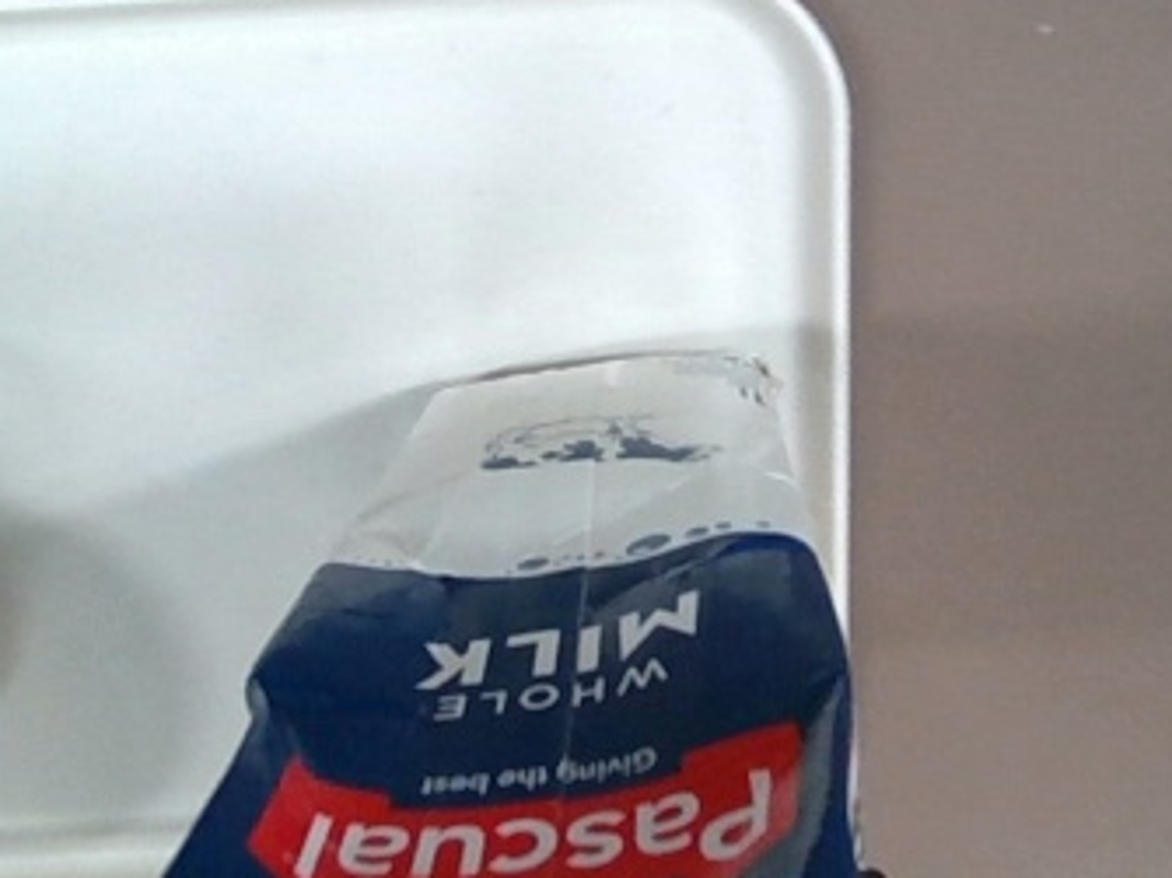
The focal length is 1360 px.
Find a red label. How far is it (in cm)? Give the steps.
Pixel: (344, 848)
Opposite edges: (249, 843), (797, 803)
Apparent span = √((797 − 249)² + (843 − 803)²) = 549 px
Physical span ≈ 5.2 cm
Distance from the camera = focal length × physical span ÷ apparent span = 1360 × 5.2 ÷ 549 = 12.9 cm
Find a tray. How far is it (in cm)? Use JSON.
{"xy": [89, 281], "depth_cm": 29.6}
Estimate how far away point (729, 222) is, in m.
0.29
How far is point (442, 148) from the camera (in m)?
0.29
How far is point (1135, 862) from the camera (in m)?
0.36
